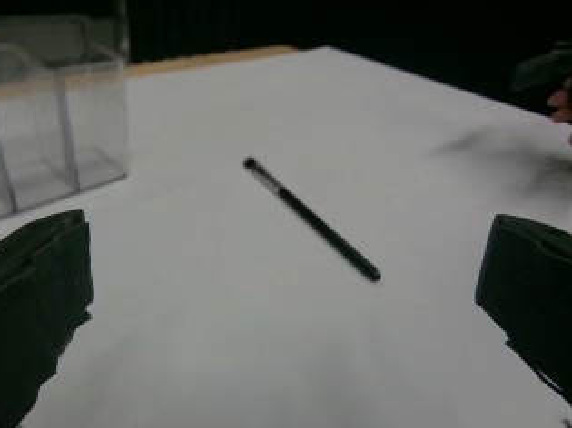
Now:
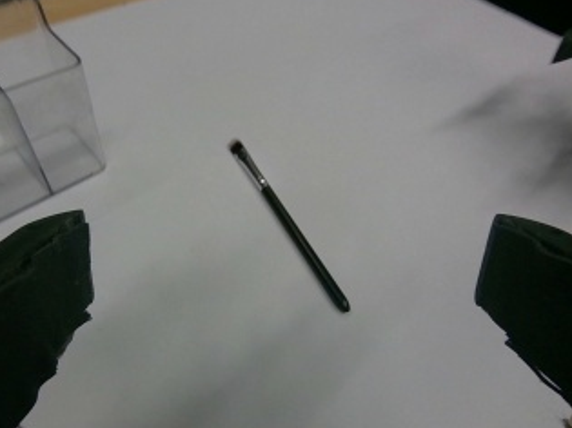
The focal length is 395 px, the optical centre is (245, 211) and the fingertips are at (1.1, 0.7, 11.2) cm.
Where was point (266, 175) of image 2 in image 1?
[280, 181]
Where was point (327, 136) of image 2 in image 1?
[331, 157]
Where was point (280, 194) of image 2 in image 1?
[295, 195]
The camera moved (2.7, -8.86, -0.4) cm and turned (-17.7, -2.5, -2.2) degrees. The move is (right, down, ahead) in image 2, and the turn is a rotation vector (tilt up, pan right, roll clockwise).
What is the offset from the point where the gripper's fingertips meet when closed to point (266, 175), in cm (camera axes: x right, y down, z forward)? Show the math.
In image 1: (280, 181)
Lens distortion: small
With the camera's turn undone = (280, 181) rotated by (17.7, 2.5, 2.2) degrees = (305, 52)
Shift in y = 52 - 175 = -123 px
Pixels from centre = 52 - 211 = -159 px
Depth = (focal length · move down - pixels from centre · move ahead) / shift = (395 · (-8.86) - (-159) · (-0.4)) / (-123) = (-3499.7 - 63.6) / (-123) = -3563.3 / (-123) = 29.0 cm
Right of the camera = (x - centre x) · depth / focal length = (266 - 245) · 29.0 / 395 = 1.5 cm
Down from the camera = (y - centre y) · depth / focal length = (175 - 211) · 29.0 / 395 = -2.6 cm
Offset = (right, down, depth) - fingertips = (1.5, -2.6, 29.0) - (1.1, 0.7, 11.2) = (0.4, -3.3, 17.8) cm
Between the fingers? no
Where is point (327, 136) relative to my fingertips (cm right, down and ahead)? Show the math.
In image 1: (331, 157)
Lens distortion: small
With the camera's turn undone = (331, 157) rotated by (17.7, 2.5, 2.2) degrees = (363, 26)
Shift in y = 26 - 136 = -110 px
Pixels from centre = 26 - 211 = -185 px
Depth = (focal length · move down - pixels from centre · move ahead) / shift = (395 · (-8.86) - (-185) · (-0.4)) / (-110) = (-3499.7 - 74) / (-110) = -3573.7 / (-110) = 32.5 cm
Right of the camera = (x - centre x) · depth / focal length = (327 - 245) · 32.5 / 395 = 6.7 cm
Down from the camera = (y - centre y) · depth / focal length = (136 - 211) · 32.5 / 395 = -6.2 cm
Offset = (right, down, depth) - fingertips = (6.7, -6.2, 32.5) - (1.1, 0.7, 11.2) = (5.6, -6.9, 21.3) cm
Between the fingers? no
